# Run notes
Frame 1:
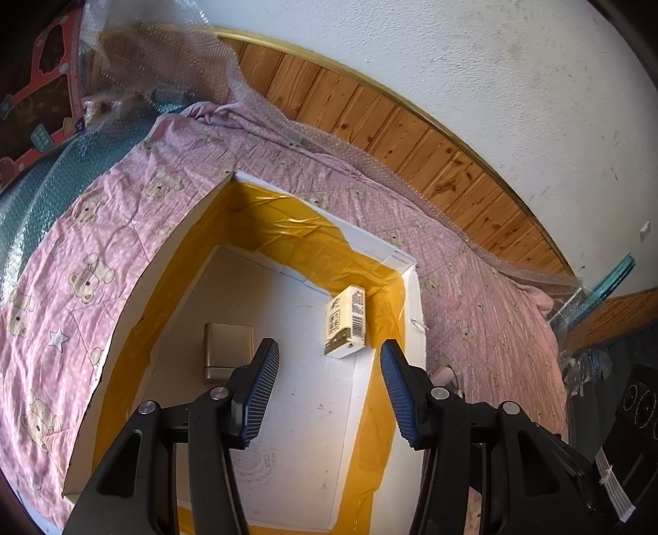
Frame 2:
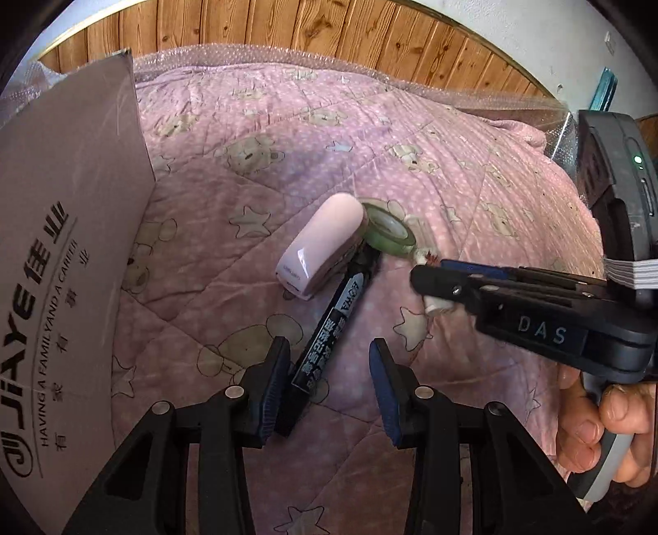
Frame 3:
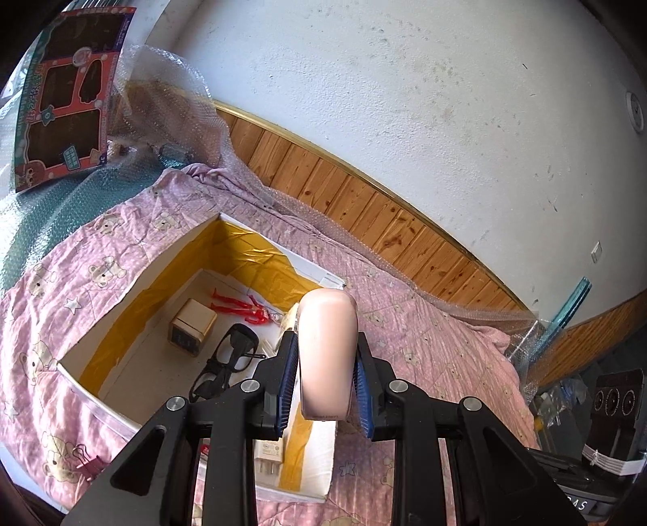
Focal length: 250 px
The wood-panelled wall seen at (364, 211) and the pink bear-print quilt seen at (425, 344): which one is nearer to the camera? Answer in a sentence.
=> The closer one is the pink bear-print quilt.
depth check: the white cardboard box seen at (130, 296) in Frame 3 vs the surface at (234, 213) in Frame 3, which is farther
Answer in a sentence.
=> The surface at (234, 213) in Frame 3 is further away.
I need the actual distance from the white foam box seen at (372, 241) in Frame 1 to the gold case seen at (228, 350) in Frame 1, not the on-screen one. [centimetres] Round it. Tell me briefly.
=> Straight line: 18 cm.
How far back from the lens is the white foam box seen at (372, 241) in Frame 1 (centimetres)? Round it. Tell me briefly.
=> Maybe 26 cm.
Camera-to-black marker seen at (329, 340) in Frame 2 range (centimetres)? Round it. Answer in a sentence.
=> I'd say 12 cm.
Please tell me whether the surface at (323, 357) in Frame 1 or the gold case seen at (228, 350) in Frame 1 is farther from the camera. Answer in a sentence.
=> I'd go with the surface at (323, 357) in Frame 1.
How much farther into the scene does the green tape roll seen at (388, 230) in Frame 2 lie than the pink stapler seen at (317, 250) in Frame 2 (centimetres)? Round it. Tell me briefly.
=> About 4 cm further away.
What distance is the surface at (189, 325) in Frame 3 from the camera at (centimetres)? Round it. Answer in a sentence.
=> I'd say 27 cm.
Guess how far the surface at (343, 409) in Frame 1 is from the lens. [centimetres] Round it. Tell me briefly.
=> Depth: 27 cm.
